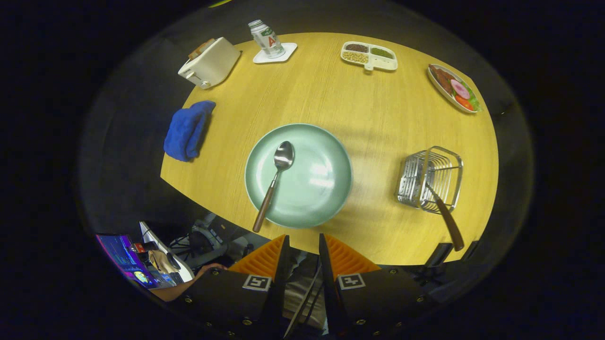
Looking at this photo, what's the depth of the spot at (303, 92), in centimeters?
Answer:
Around 30.4 centimeters.
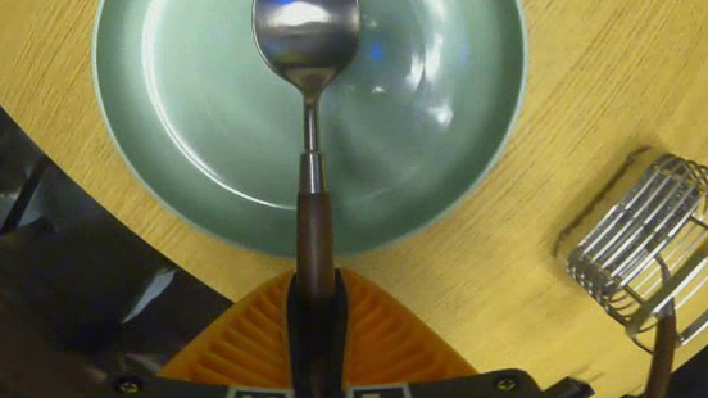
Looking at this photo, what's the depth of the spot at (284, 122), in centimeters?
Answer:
Around 20.5 centimeters.
